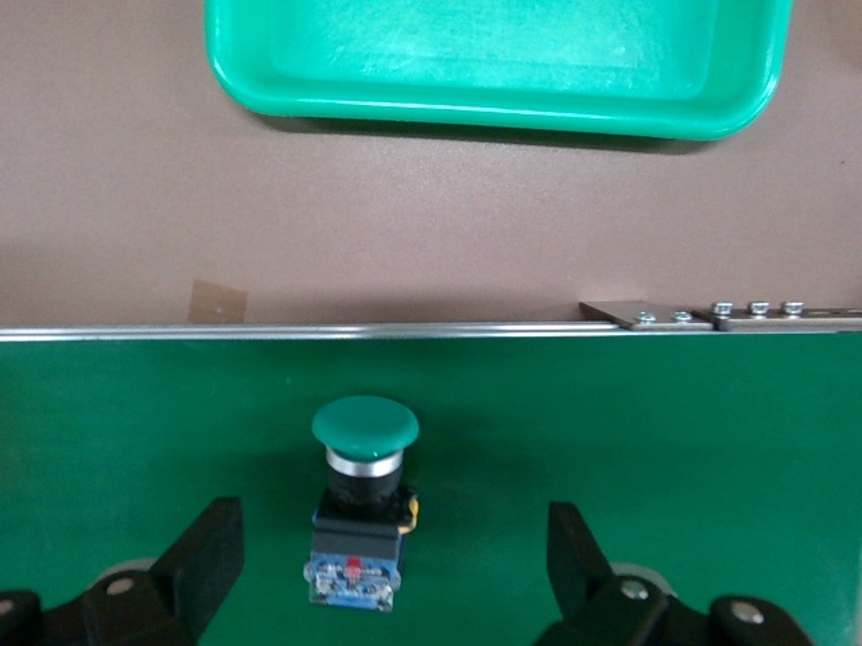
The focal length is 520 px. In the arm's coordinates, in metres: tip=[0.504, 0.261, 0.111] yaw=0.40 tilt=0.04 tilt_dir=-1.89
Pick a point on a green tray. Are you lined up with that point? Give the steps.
Green tray: pixel (653, 67)
Spot straight below the gripper: (408, 466)
Gap right in the picture ≈ 0.116 m
Gap up in the picture ≈ 0.167 m
Picture right, in the arm's axes = (cos(yaw), sin(yaw)) = (cos(0.40), sin(0.40)) = (0.921, 0.389)
Picture up, in the arm's axes = (-sin(yaw), cos(yaw)) = (-0.389, 0.921)
Move = gap right × picture right + gap up × picture up = 0.116 × (0.921, 0.389) + 0.167 × (-0.389, 0.921) = (0.042, 0.199) m
Goal = tip + move = (0.504, 0.261) + (0.042, 0.199) = (0.546, 0.460) m
Length of the move = √(0.042² + 0.199²) = 0.203 m
Lined up (within 0.02 m)? 0.203 ≥ 0.02, so no
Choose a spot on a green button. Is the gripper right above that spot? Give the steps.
Green button: pixel (364, 427)
Spot straight below the gripper: (408, 466)
Gap right in the picture ≈ -0.015 m
Gap up in the picture ≈ 0.017 m
Picture right, in the arm's axes = (cos(yaw), sin(yaw)) = (cos(0.40), sin(0.40)) = (0.921, 0.389)
Picture up, in the arm's axes = (-sin(yaw), cos(yaw)) = (-0.389, 0.921)
Move = gap right × picture right + gap up × picture up = -0.015 × (0.921, 0.389) + 0.017 × (-0.389, 0.921) = (-0.020, 0.010) m
Goal = tip + move = (0.504, 0.261) + (-0.020, 0.010) = (0.484, 0.271) m
Length of the move = √((-0.020)² + 0.010²) = 0.022 m
Lined up (within 0.02 m)? 0.022 ≥ 0.02, so no
